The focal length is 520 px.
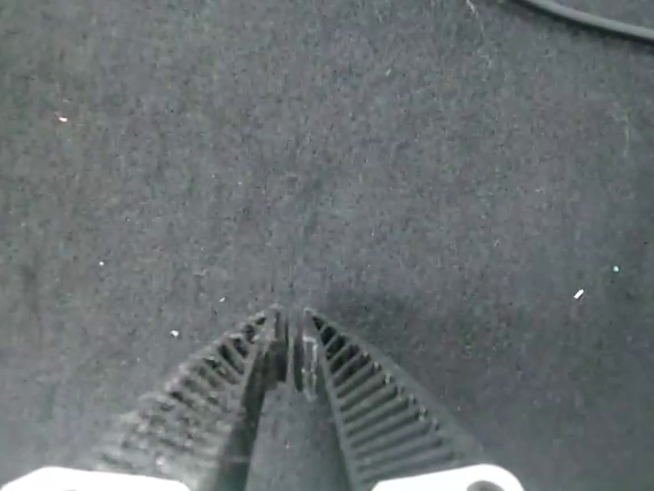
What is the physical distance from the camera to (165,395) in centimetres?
9.5

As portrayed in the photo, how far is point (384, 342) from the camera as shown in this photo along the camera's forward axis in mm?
140

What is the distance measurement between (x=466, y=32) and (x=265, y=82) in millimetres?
57

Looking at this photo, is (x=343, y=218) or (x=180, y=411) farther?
(x=343, y=218)

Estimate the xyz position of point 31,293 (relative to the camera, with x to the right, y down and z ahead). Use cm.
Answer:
(-8.1, 1.3, 14.2)

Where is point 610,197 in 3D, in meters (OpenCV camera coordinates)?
(0.076, -0.013, 0.140)

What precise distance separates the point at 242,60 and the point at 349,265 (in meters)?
0.065

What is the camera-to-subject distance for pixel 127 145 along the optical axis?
0.147 m

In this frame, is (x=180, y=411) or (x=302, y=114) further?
(x=302, y=114)

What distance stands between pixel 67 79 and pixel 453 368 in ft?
0.443

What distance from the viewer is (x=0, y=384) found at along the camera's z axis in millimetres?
140

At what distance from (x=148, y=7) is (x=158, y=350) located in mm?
96

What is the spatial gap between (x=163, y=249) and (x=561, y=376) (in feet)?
0.368

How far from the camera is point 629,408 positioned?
5.43 inches

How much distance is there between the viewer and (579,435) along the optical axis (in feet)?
0.457

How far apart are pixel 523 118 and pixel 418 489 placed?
0.105 meters

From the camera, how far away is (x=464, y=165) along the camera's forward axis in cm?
14.3

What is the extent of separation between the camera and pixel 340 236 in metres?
0.144

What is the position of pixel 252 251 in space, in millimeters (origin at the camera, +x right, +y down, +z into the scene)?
(-20, 2, 143)

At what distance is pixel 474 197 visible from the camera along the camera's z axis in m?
0.143

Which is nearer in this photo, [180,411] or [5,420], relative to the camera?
[180,411]
